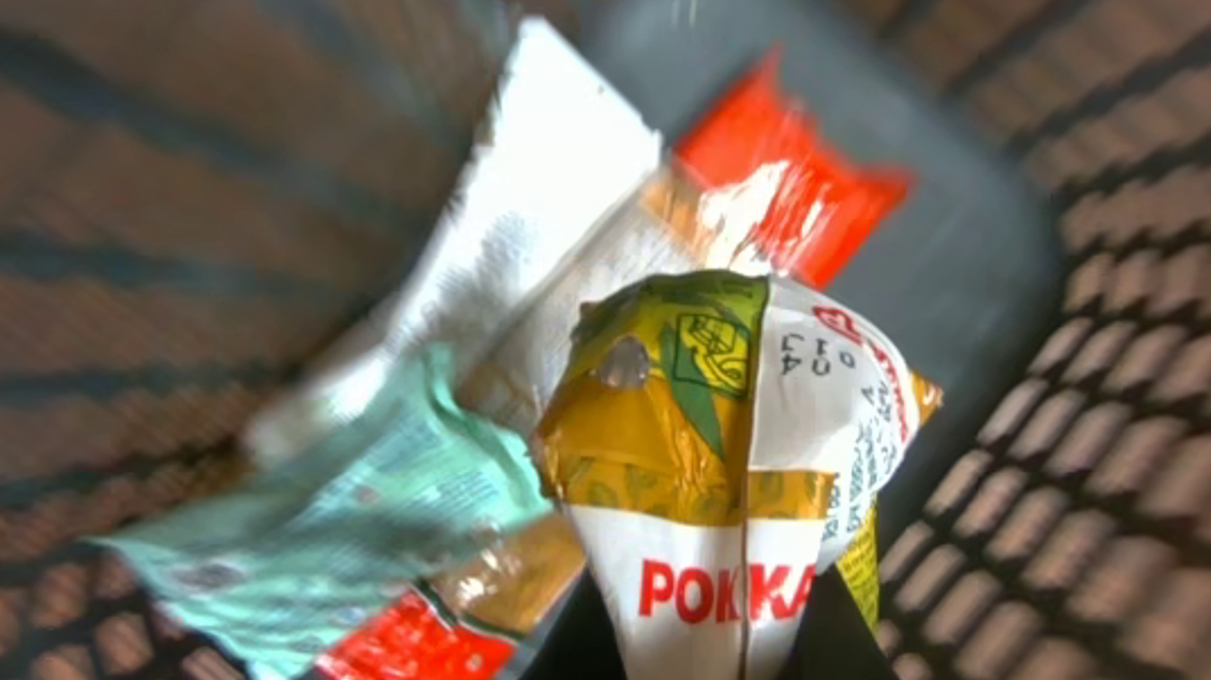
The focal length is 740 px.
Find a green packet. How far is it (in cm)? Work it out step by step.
Position in the image: (279, 559)
Edges: (179, 618), (504, 430)
Size in the image = √((504 - 179)² + (618 - 430)²) = 375 px
Real size ≈ 12.4 cm
Depth = focal length × real size / size in the image = 740 × 12.4 / 375 = 24.5 cm
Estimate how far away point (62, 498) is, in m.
0.21
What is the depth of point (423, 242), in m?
0.28
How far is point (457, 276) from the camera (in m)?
0.26
